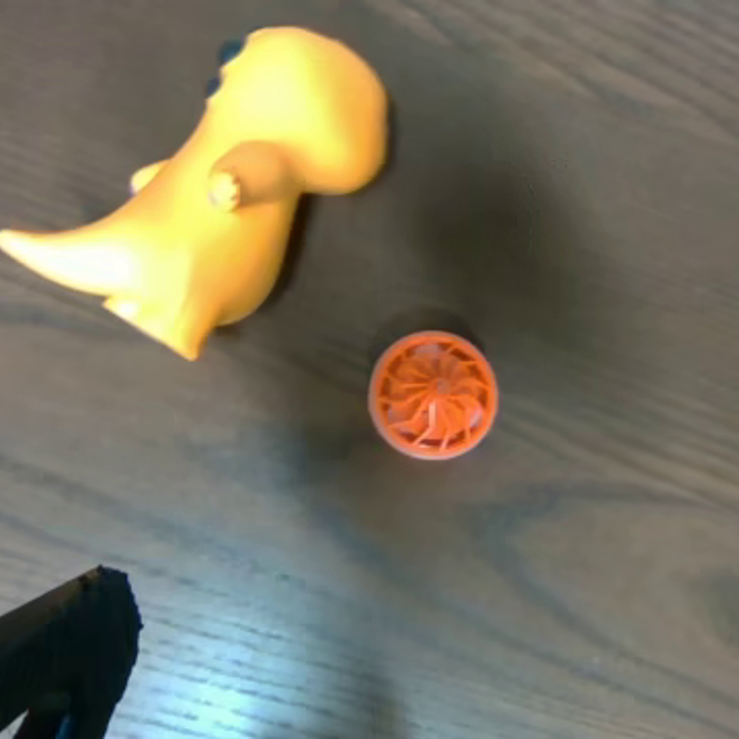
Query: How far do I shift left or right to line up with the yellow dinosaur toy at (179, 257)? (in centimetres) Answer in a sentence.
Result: The side-to-side move that centers the gripper on the yellow dinosaur toy at (179, 257) is 8.9 cm left.
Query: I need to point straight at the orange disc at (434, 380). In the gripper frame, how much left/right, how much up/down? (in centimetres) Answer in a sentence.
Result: The in-plane displacement from the gripper axis to the orange disc at (434, 380) amounts to 0.3 cm left and 4.8 cm down.
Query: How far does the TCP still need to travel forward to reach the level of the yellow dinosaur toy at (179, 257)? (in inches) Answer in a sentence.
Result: The approach-axis offset between the TCP and the yellow dinosaur toy at (179, 257) is 5.8 in.
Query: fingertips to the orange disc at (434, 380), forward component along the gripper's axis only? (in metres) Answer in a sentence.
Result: The along-axis distance from the fingertips to the orange disc at (434, 380) works out to 0.164 m.
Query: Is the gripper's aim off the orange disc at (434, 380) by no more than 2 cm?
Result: no
